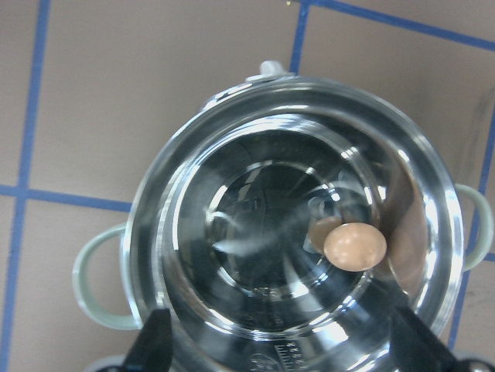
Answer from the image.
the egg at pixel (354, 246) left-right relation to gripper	right
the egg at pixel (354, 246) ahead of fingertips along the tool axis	6 in
